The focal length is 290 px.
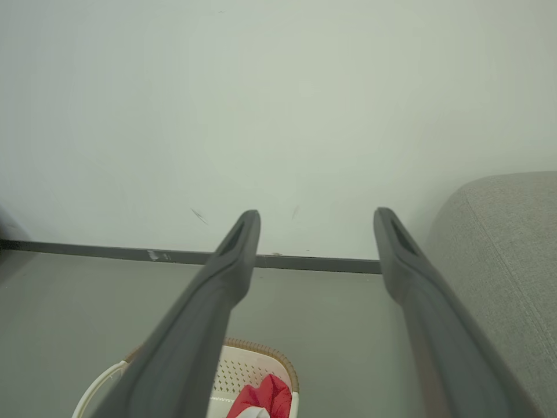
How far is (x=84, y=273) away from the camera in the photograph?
36.30 inches

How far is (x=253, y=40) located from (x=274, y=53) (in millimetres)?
41

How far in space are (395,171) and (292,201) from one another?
9.35 inches

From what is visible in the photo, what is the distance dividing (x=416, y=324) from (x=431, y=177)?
561 mm

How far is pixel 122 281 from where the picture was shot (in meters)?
0.869

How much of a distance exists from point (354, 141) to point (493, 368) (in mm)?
537

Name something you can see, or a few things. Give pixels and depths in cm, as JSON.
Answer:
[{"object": "garment", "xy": [263, 397], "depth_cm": 43.9}, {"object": "basket", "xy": [255, 372], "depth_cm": 47.8}]

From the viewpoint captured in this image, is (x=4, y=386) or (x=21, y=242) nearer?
(x=4, y=386)

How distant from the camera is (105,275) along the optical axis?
0.902 metres

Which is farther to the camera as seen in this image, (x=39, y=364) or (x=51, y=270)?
(x=51, y=270)

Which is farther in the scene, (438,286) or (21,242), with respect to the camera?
(21,242)

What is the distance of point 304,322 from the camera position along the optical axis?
2.158ft

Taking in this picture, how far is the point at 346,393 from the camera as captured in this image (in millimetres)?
514

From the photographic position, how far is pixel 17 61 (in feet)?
2.087

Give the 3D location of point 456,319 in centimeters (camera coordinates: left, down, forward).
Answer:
(-4.1, 2.5, 6.1)

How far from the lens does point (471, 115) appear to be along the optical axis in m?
0.469

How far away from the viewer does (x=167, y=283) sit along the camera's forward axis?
0.835 m

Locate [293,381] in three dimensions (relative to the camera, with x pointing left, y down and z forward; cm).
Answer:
(-2.2, 24.4, 40.0)
